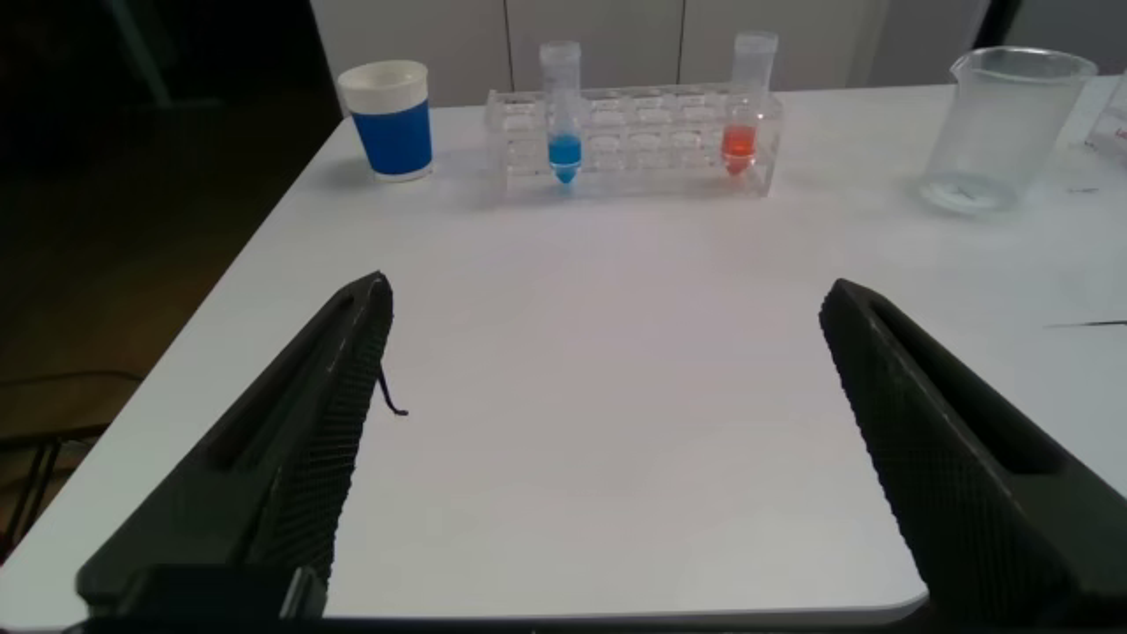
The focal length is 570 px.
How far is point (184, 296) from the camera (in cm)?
174.3
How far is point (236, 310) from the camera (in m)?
0.402
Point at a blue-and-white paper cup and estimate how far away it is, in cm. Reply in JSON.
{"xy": [381, 85], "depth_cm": 51.9}
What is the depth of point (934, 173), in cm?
46.4
